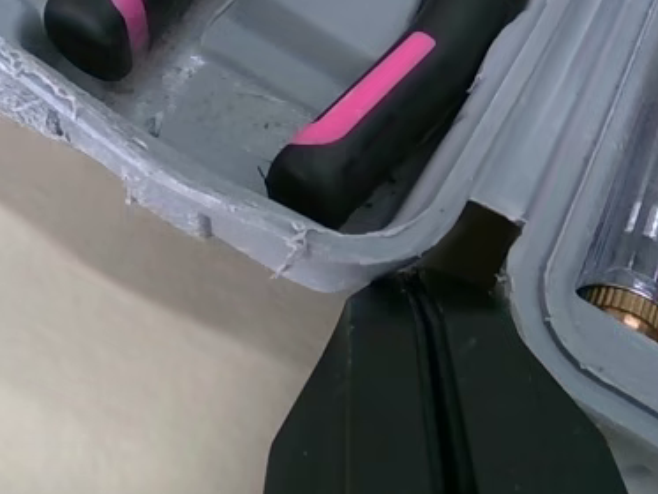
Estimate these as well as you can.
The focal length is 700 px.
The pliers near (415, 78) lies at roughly 9.7 cm from the camera.
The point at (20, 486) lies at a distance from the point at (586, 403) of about 6.9 cm.
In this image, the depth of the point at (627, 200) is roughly 10.2 cm.
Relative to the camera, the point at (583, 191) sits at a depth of 9.2 cm.
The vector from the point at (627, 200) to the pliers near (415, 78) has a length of 3.7 cm.
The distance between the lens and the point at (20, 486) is 8.7 cm.
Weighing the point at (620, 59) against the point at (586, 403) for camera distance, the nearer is the point at (586, 403).
